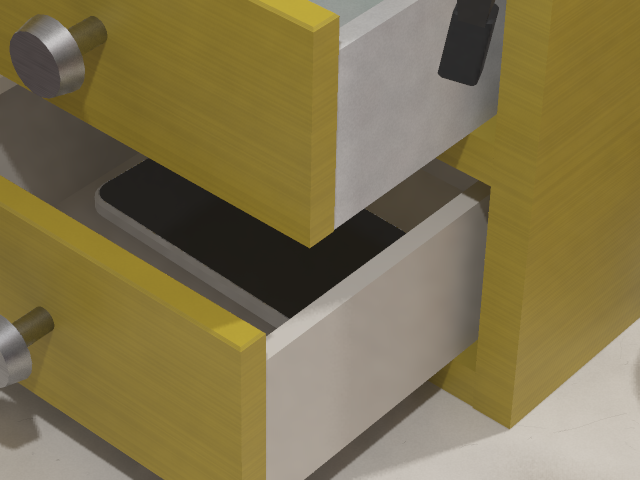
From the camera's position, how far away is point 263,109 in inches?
26.22

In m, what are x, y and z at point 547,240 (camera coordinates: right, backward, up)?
(0.081, -0.755, 0.000)

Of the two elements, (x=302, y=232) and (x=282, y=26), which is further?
(x=302, y=232)

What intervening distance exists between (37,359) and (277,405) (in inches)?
4.07

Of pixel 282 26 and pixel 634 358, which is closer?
pixel 282 26

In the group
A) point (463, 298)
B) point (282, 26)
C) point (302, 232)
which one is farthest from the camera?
point (463, 298)

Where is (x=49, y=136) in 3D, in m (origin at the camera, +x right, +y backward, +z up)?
(-0.107, -0.847, 0.041)

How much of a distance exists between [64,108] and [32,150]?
0.105 m

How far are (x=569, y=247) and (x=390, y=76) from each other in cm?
12.6

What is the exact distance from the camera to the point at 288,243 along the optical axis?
839 millimetres

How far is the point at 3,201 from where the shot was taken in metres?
0.736

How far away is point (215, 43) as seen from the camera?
66.6 centimetres

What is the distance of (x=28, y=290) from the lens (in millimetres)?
750

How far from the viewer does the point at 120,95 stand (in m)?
0.714

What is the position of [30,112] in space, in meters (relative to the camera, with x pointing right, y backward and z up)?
(-0.113, -0.831, 0.050)

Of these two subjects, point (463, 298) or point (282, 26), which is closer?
point (282, 26)

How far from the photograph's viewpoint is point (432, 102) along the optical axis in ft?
2.325

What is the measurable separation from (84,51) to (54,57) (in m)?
0.020

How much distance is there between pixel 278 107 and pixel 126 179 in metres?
0.220

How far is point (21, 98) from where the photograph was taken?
32.42 inches

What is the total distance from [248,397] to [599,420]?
171 millimetres

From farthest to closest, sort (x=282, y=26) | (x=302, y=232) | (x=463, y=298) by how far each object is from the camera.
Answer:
1. (x=463, y=298)
2. (x=302, y=232)
3. (x=282, y=26)

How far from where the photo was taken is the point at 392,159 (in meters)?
0.705
